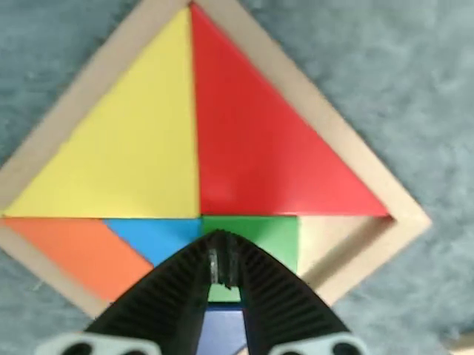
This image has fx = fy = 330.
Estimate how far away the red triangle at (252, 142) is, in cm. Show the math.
Physical span ~ 4.2 cm
Edges: (200, 192), (291, 107)
Apparent span = sqrt((291 - 200)**2 + (192 - 107)**2) = 125 px
Distance = focal length * physical span / apparent span = 330 * 4.2 / 125 = 11.1 cm
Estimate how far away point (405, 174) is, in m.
0.124
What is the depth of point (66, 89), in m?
0.115
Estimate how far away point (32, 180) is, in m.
0.114
